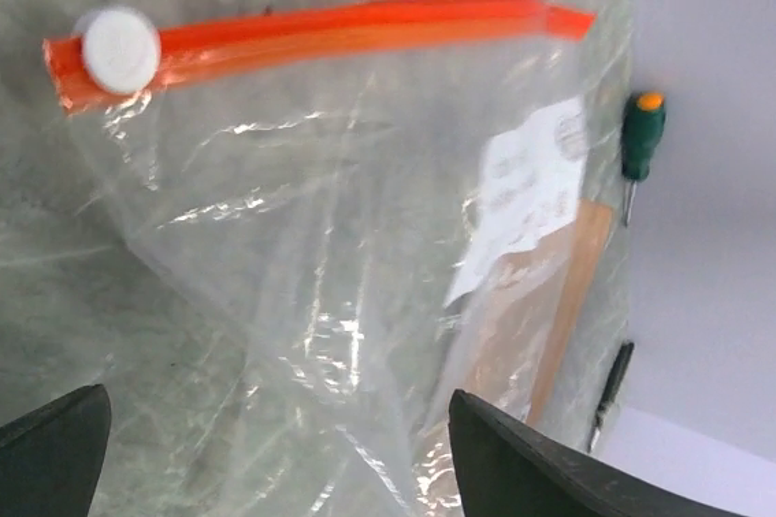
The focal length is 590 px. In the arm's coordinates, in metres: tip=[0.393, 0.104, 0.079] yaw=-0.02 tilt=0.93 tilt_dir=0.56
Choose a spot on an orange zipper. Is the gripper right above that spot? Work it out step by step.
Orange zipper: pixel (231, 47)
Where the gripper would land: (131, 328)
Error right in the image ≈ 0.042 m
Error up in the image ≈ 0.082 m
Image right, in the arm's axes = (cos(yaw), sin(yaw)) = (cos(-0.02), sin(-0.02)) = (1.000, -0.020)
Image up, in the arm's axes = (-sin(yaw), cos(yaw)) = (0.020, 1.000)
Move = error right × image right + error up × image up = 0.042 × (1.000, -0.020) + 0.082 × (0.020, 1.000) = (0.044, 0.081) m
Goal = tip + move = (0.393, 0.104) + (0.044, 0.081) = (0.437, 0.185) m
Length of the move = √(0.044² + 0.081²) = 0.092 m
Lined up (within 0.02 m)? 0.092 ≥ 0.02, so no
